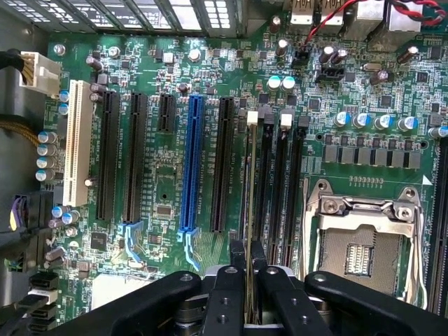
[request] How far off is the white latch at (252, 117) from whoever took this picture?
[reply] 17.1 cm
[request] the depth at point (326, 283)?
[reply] 10.0 cm
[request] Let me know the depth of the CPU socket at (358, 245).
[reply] 18.0 cm
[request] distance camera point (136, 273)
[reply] 19.9 cm
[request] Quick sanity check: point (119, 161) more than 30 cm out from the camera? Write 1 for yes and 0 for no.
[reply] 0
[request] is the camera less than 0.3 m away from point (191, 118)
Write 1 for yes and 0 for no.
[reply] 1
